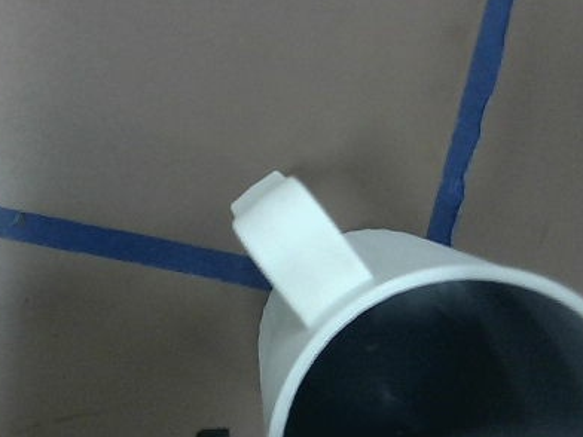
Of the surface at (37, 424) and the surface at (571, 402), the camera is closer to the surface at (571, 402).
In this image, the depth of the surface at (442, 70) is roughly 23.2 centimeters.
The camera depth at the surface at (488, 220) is 23.9 centimeters.
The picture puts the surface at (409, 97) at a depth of 23.2 centimeters.
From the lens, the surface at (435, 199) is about 23.6 centimeters away.
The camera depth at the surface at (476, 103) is 23.5 centimeters.
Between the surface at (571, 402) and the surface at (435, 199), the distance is 8.3 centimeters.
